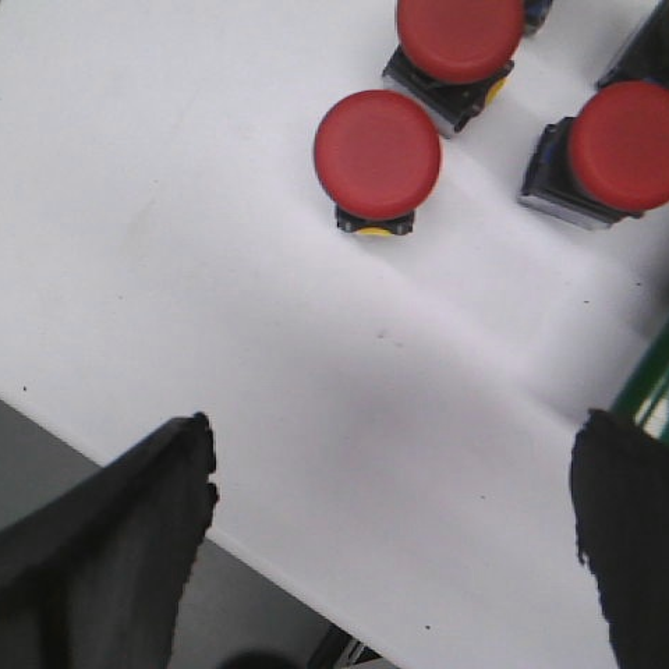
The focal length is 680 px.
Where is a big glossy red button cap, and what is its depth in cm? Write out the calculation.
Position in the image: (377, 145)
Edges: (377, 91), (377, 219)
Span in pixels = 219 - 91 = 128 px
Actual span ~ 3.8 cm
Depth = focal length * actual span / span in pixels = 680 * 3.8 / 128 = 20.2 cm
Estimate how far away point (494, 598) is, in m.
0.279
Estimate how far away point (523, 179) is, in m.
0.278
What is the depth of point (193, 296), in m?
0.275
